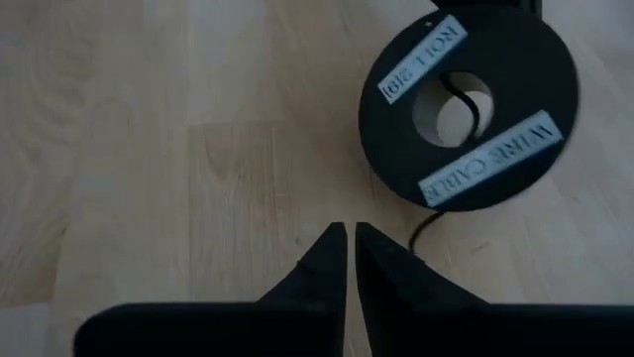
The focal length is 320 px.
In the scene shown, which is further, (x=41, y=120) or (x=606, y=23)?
(x=606, y=23)

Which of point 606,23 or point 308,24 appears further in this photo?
point 606,23

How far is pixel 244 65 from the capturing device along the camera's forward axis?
0.16m

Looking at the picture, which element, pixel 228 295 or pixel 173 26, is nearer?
pixel 228 295

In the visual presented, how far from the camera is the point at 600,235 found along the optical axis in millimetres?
149

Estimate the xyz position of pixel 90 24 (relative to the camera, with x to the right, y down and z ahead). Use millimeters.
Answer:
(-114, -78, 159)

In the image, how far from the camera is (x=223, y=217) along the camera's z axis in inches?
4.95

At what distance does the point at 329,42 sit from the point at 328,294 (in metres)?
0.15

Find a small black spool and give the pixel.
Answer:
[466,109]

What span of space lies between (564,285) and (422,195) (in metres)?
0.08

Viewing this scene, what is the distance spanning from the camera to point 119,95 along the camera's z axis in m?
0.14

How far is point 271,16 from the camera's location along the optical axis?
182 mm

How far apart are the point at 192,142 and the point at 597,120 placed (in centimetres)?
22.0

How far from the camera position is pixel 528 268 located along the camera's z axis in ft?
0.45

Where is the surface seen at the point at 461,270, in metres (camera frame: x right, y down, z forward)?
(0.057, 0.037, 0.131)

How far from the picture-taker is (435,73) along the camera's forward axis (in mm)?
116

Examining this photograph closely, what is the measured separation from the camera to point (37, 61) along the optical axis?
0.14m

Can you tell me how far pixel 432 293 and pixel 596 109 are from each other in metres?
0.20
